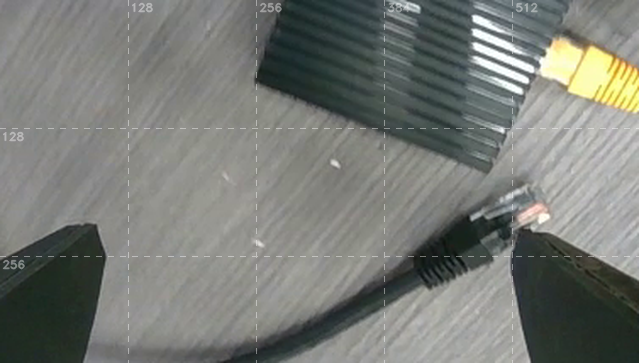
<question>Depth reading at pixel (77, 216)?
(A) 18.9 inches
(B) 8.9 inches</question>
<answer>B</answer>
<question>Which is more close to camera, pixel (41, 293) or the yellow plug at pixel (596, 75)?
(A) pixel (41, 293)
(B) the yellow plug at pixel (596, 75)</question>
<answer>A</answer>
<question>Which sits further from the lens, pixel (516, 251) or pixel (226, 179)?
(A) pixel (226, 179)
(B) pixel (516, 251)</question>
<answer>A</answer>
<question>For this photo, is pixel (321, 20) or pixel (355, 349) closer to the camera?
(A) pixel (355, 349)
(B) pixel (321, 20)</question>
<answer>B</answer>
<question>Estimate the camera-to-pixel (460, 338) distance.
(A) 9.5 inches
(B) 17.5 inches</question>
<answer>A</answer>
